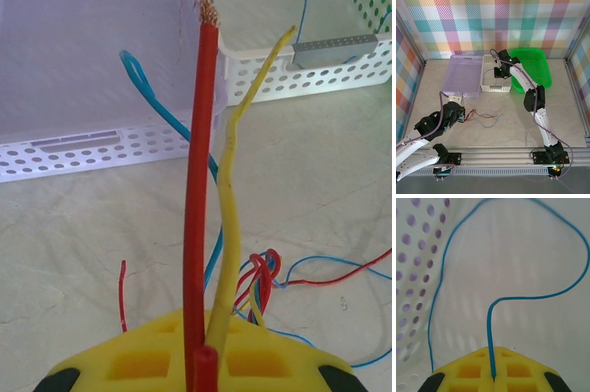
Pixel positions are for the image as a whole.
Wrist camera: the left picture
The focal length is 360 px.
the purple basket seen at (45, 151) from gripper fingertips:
25.9 cm.
